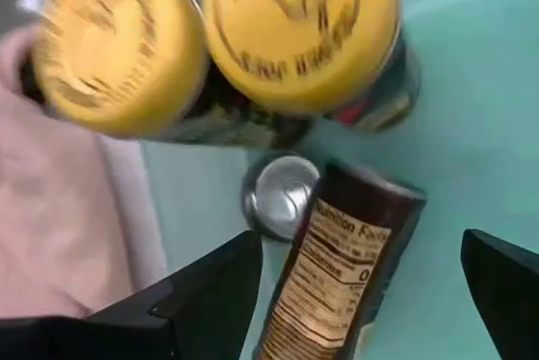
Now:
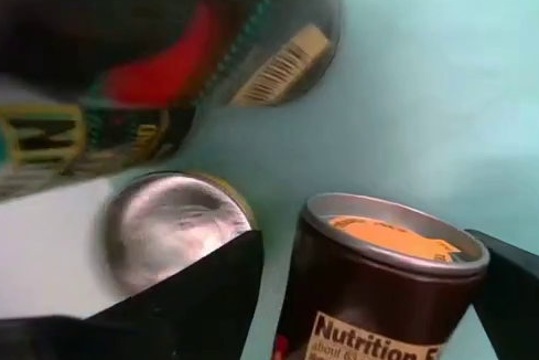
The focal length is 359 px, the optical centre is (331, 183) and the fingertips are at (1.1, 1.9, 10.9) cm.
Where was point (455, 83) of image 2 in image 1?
[474, 135]
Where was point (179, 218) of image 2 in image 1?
[287, 184]
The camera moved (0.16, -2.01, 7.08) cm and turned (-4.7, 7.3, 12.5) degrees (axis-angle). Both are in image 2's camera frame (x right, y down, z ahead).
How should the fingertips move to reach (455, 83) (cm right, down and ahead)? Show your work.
Same point in image 1: (474, 135)
Lens distortion: small
Without the rotation = (474, 135) rotated by (4.7, -7.3, -12.5) degrees = (409, 83)
Disparity in x = 409 - 455 = -46 px
Pixels from centre = 409 - 331 = 78 px
Depth = (focal length * move right - pixels from centre * move ahead) / disparity = (359 * 0.16 - 78 * 7.08) / (-46) = (57.44 - 552.24) / (-46) = -494.8 / (-46) = 10.8 cm
Right of the camera = (x - centre x) * depth / focal length = (455 - 331) * 10.8 / 359 = 3.7 cm
Down from the camera = (y - centre y) * depth / focal length = (83 - 183) * 10.8 / 359 = -3.0 cm
Offset = (right, down, depth) - fingertips = (3.7, -3.0, 10.8) - (1.1, 1.9, 10.9) = (2.6, -4.9, -0.1) cm
Would the fingertips close on that exact spot? no
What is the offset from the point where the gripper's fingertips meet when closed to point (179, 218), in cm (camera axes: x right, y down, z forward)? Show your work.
Same point in image 1: (287, 184)
Lens distortion: small
Without the rotation = (287, 184) rotated by (4.7, -7.3, -12.5) degrees = (238, 169)
Disparity in x = 238 - 179 = 59 px
Pixels from centre = 238 - 331 = -93 px
Depth = (focal length * move right - pixels from centre * move ahead) / disparity = (359 * 0.16 - (-93) * 7.08) / 59 = (57.44 - (-658.44)) / 59 = 715.88 / 59 = 12.1 cm
Right of the camera = (x - centre x) * depth / focal length = (179 - 331) * 12.1 / 359 = -5.1 cm
Down from the camera = (y - centre y) * depth / focal length = (218 - 183) * 12.1 / 359 = 1.2 cm
Offset = (right, down, depth) - fingertips = (-5.1, 1.2, 12.1) - (1.1, 1.9, 10.9) = (-6.2, -0.7, 1.2) cm
Would the fingertips close on that exact spot? no
